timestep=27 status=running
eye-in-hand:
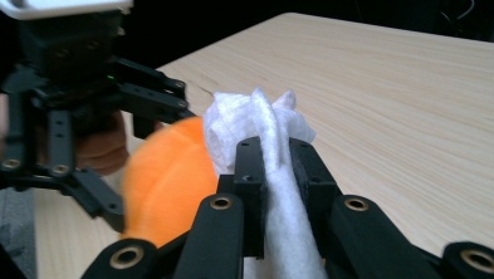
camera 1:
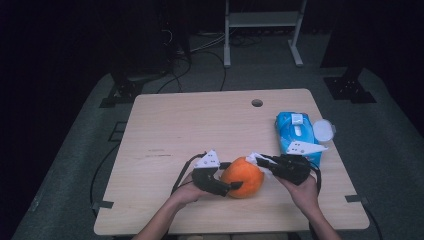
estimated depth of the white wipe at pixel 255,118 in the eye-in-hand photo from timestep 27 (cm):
11
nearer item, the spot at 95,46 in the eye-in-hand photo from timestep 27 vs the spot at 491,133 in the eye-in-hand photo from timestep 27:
spot at 95,46 in the eye-in-hand photo from timestep 27
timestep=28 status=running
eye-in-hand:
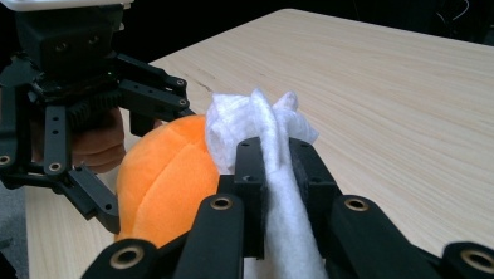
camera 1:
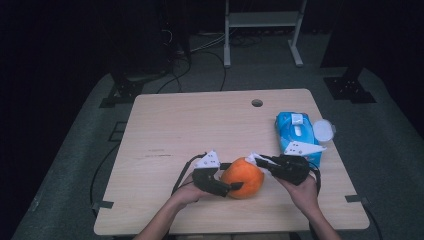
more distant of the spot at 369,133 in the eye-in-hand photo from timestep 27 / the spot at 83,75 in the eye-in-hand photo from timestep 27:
spot at 369,133 in the eye-in-hand photo from timestep 27
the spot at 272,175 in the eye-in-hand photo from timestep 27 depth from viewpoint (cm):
9
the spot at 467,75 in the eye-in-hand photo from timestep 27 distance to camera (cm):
34
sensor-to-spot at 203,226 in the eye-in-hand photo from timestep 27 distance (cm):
6
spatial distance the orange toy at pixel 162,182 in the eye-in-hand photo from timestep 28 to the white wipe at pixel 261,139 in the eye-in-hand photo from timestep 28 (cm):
4
